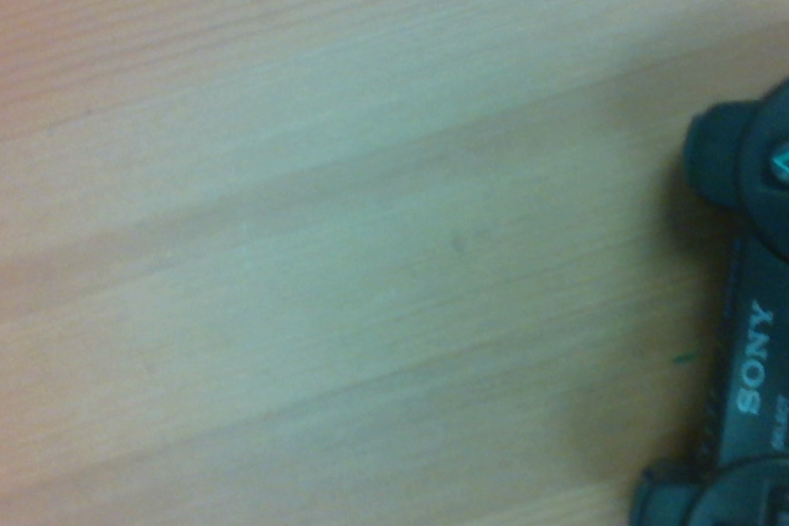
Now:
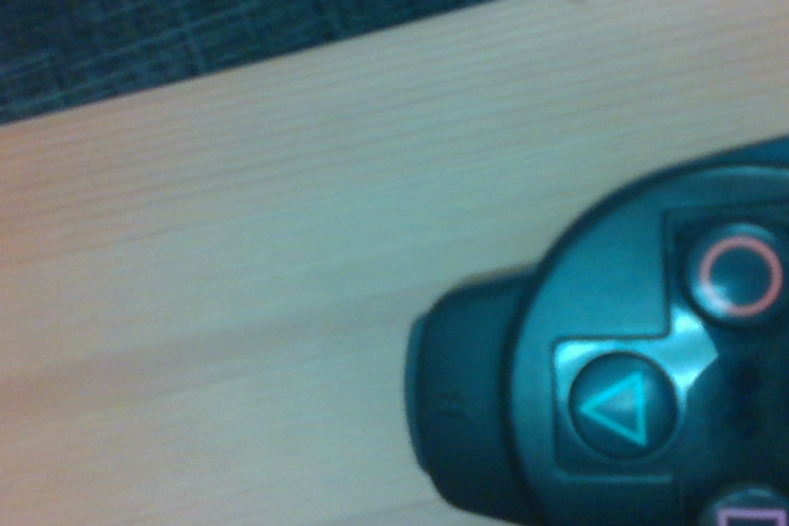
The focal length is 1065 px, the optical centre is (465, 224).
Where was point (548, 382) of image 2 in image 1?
moved
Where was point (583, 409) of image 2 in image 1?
moved
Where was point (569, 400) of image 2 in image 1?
moved
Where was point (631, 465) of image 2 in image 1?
moved
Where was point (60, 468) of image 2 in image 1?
out of view
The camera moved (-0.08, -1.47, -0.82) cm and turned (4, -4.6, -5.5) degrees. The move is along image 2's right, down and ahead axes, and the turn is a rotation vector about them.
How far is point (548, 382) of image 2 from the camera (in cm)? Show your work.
Same point in image 1: it moved, so can't triangulate
Depth by eye ≈ 12.5 cm
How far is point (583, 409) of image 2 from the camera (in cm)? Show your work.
Same point in image 1: it moved, so can't triangulate
Depth by eye ≈ 12.3 cm
